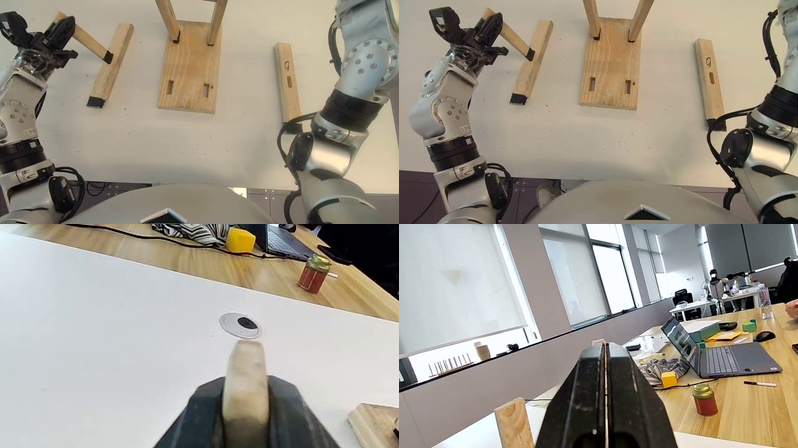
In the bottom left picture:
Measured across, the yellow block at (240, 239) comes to 7cm.
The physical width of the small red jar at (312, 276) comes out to 5cm.
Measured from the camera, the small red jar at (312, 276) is 56cm away.
